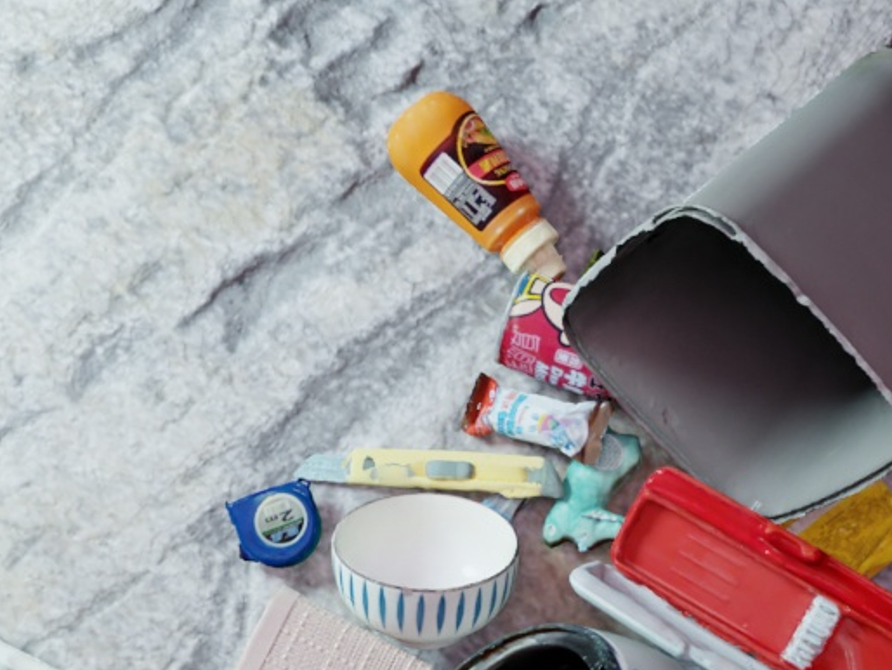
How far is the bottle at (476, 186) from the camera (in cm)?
107.4
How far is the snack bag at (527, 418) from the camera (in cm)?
104.6
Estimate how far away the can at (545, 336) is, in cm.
104.7
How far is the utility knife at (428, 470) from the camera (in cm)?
104.8
